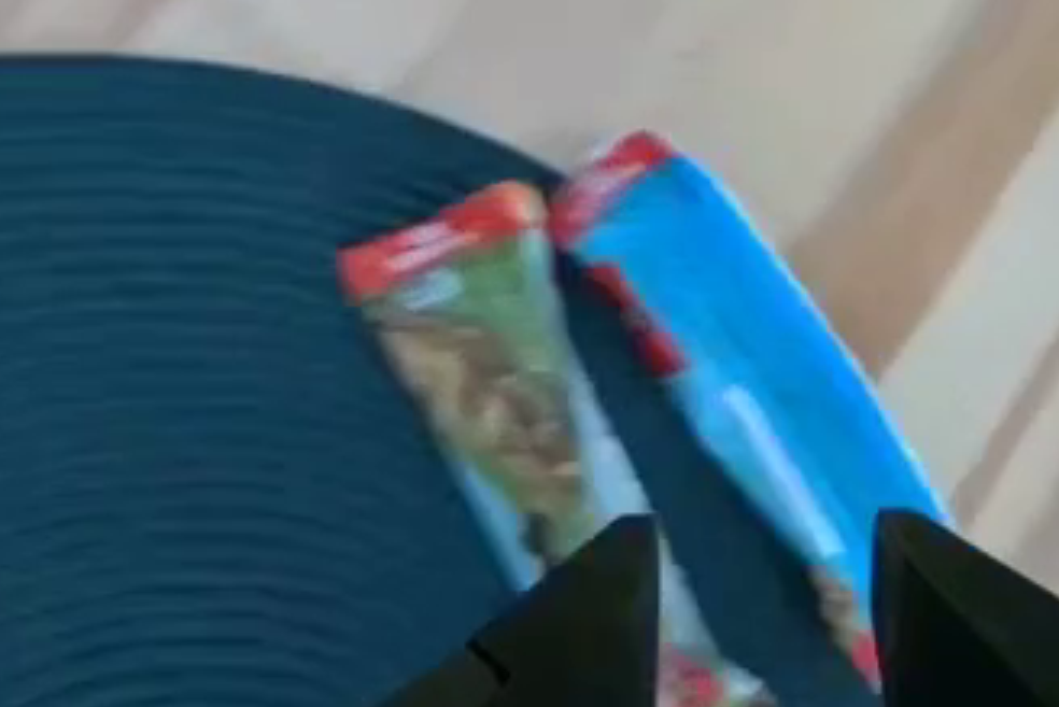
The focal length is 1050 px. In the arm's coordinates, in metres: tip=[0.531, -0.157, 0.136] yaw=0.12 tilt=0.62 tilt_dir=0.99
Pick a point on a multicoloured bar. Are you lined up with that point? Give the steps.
Multicoloured bar: pixel (518, 405)
Going straight down, the gripper lands at: (496, 529)
Gap right in the image ~ 0.002 m
Gap up in the image ~ 0.025 m
Image right, in the arm's axes = (cos(yaw), sin(yaw)) = (cos(0.12), sin(0.12)) = (0.993, 0.120)
Image up, in the arm's axes = (-sin(yaw), cos(yaw)) = (-0.120, 0.993)
Move = gap right * image right + gap up * image up = 0.002 * (0.993, 0.120) + 0.025 * (-0.120, 0.993) = (-0.001, 0.025) m
Goal = tip + move = (0.531, -0.157) + (-0.001, 0.025) = (0.530, -0.132) m
Length of the move = sqrt((-0.001)**2 + 0.025**2) = 0.025 m
Lined up (within 0.02 m)? 0.025 >= 0.02, so no
